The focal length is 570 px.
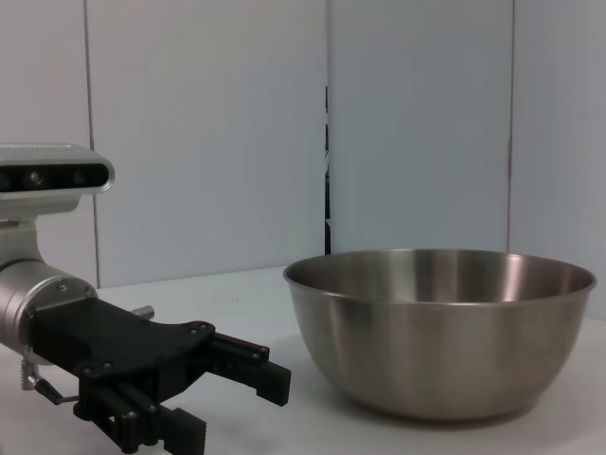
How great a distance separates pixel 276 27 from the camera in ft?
3.06

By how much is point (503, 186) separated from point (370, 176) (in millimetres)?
257

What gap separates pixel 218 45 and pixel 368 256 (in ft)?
1.71

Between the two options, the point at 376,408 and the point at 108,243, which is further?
the point at 108,243

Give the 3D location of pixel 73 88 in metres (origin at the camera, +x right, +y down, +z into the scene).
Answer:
(-0.316, -0.187, 0.774)

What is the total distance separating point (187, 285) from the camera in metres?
0.83

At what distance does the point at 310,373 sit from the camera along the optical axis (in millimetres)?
472

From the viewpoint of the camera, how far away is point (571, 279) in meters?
0.41

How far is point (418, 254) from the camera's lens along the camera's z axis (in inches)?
19.76

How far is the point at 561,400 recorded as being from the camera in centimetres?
41.7

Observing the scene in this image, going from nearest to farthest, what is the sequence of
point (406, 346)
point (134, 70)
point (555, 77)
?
point (406, 346) < point (555, 77) < point (134, 70)

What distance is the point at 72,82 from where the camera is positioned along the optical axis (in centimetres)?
77.3

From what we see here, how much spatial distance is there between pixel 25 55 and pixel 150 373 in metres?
0.61

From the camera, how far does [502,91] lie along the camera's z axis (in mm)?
704

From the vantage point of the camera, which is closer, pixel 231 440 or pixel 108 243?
pixel 231 440

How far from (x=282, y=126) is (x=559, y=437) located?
701 millimetres

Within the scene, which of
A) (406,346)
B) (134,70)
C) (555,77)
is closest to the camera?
(406,346)

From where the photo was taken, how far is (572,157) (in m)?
0.64

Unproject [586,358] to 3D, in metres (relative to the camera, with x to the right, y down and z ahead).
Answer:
(0.244, 0.114, 0.510)

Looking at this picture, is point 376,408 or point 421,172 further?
point 421,172

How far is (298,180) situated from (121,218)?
0.31 meters

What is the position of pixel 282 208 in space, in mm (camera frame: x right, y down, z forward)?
(-46, -36, 978)

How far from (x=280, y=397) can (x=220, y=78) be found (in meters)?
0.66
